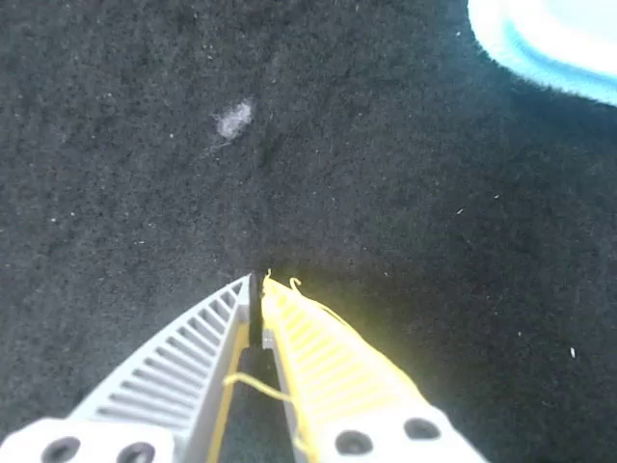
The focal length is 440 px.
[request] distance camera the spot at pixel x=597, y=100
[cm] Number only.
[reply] 14.9
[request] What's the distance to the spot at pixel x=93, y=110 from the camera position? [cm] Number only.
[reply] 14.2
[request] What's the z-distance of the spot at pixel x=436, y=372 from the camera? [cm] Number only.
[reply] 13.9
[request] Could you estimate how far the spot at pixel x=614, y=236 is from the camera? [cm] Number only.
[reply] 14.5
